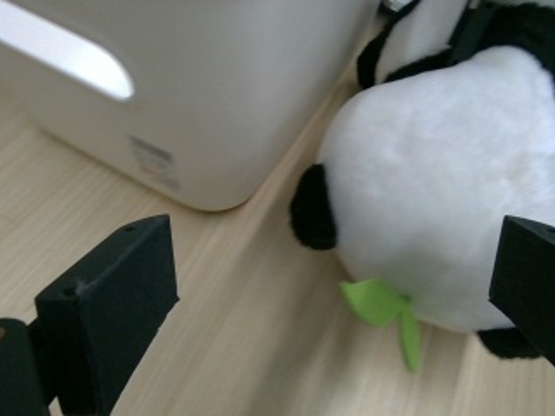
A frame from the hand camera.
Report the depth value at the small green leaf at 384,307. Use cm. It's roughly 14.3 cm from the lens.
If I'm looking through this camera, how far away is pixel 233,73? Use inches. Roughly 5.6 in from the viewpoint.
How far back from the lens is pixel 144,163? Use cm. It's 20.5 cm away.
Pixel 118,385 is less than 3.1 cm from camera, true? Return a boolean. false
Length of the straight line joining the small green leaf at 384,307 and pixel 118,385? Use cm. Approximately 10.3 cm.
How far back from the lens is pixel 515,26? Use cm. It's roughly 17.1 cm from the lens.
